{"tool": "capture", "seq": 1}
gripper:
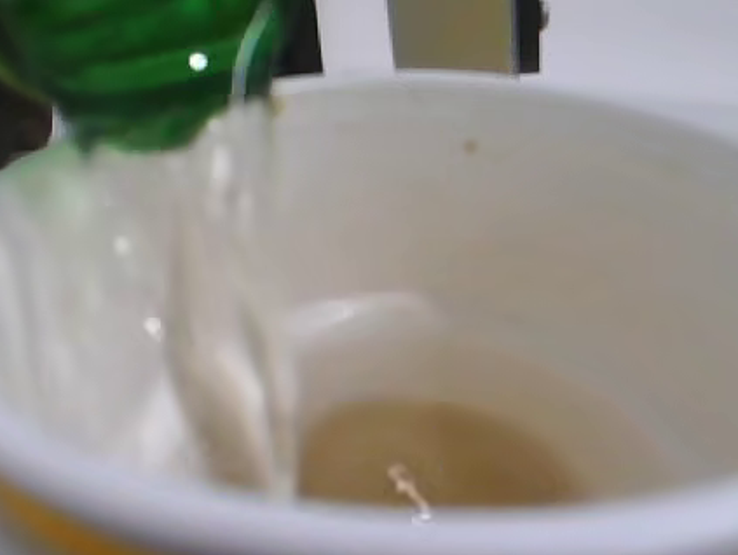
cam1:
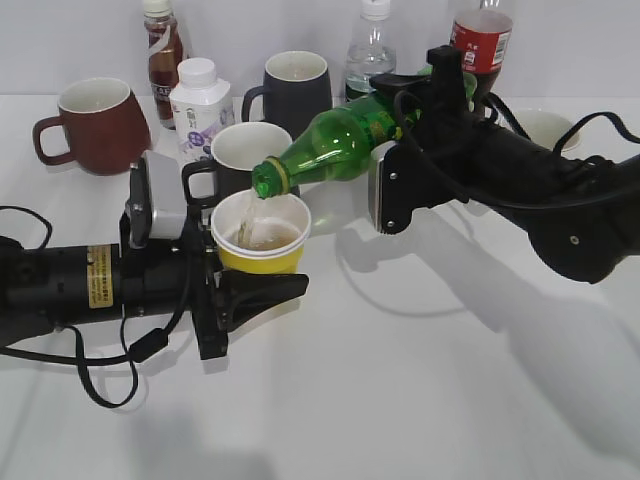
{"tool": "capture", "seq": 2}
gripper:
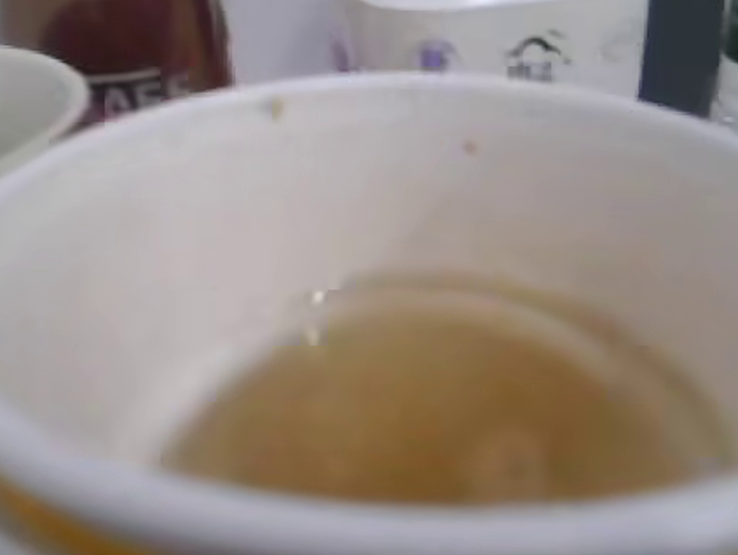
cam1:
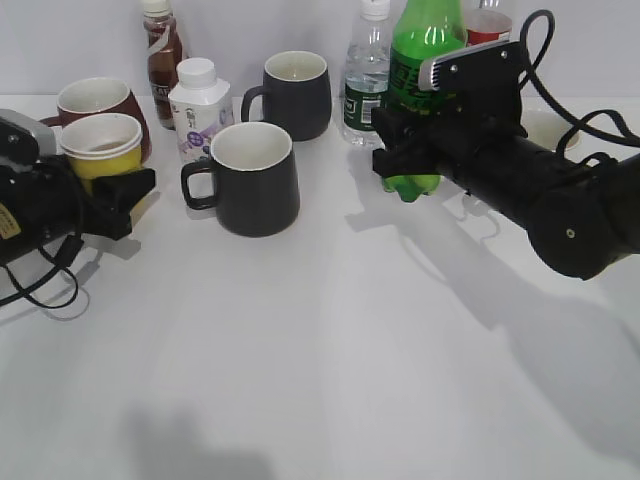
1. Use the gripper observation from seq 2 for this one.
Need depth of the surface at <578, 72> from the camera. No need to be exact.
157 millimetres
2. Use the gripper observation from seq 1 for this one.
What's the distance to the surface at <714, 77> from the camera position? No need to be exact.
433 millimetres
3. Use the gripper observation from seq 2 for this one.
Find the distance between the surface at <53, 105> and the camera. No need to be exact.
145 millimetres
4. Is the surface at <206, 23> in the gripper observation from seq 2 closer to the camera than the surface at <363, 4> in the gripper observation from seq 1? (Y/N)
Y
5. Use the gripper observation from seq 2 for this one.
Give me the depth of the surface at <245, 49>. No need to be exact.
321 millimetres
